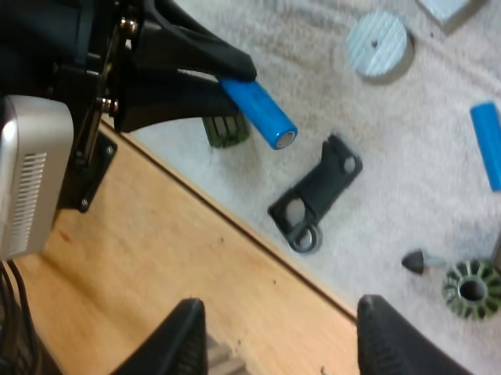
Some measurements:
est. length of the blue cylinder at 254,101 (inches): 2
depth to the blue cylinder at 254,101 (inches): 11
